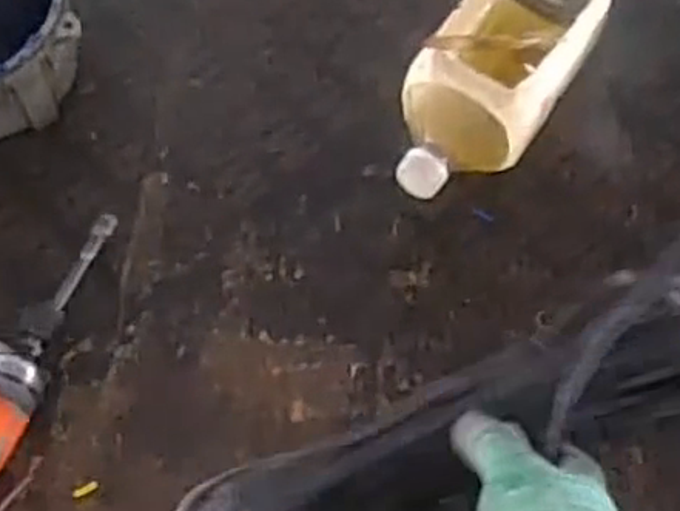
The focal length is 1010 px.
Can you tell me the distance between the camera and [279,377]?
2.121 feet

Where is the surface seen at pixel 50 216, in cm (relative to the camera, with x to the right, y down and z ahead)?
(-20.2, -2.7, 69.8)

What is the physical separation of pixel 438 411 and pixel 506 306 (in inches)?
6.70

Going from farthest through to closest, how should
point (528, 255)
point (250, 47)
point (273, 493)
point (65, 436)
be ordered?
point (250, 47) → point (528, 255) → point (65, 436) → point (273, 493)

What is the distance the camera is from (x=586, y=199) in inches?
28.45

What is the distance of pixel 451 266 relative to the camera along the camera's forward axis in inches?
27.23

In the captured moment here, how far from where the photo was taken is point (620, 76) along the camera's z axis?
30.45 inches

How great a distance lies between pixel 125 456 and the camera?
0.619m

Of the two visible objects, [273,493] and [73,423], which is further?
[73,423]

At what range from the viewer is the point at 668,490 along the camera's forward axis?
617 millimetres

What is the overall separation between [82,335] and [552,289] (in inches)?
12.31

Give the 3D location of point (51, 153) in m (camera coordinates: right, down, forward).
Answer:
(-0.208, -0.073, 0.725)

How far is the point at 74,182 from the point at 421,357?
0.899ft

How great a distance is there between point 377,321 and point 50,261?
0.226m

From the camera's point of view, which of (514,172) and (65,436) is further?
(514,172)

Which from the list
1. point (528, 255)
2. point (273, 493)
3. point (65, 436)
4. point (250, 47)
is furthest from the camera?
point (250, 47)

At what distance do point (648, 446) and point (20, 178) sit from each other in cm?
46.1

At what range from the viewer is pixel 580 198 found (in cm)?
72.3

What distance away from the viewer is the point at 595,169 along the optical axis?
2.417 ft

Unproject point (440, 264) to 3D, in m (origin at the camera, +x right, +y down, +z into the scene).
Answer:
(0.068, 0.006, 0.692)

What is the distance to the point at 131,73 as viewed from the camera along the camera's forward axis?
29.99 inches

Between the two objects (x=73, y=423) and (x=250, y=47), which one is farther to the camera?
(x=250, y=47)

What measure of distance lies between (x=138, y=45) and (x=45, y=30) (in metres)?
0.108
